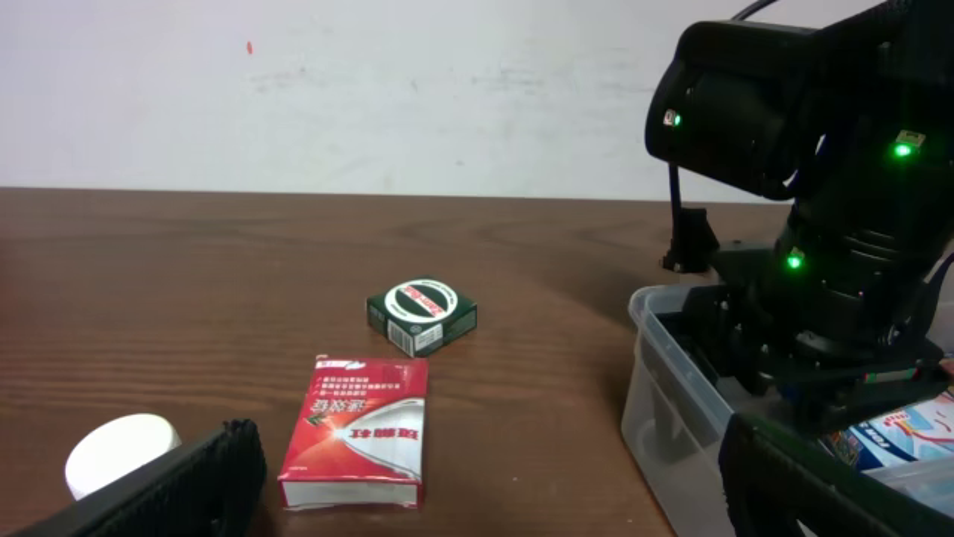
in this photo, which way does the white round cap at (137, 437) have to slide to end up at the container at (680, 409): right or left?
Answer: right
Which horizontal side of the robot's hand does the red box at (352, 460) occupy in the photo?
Answer: left
would the dark green Zam-Buk box at (419, 313) travel farther from the camera or closer to it on its way to the white round cap at (137, 437)?
Answer: closer
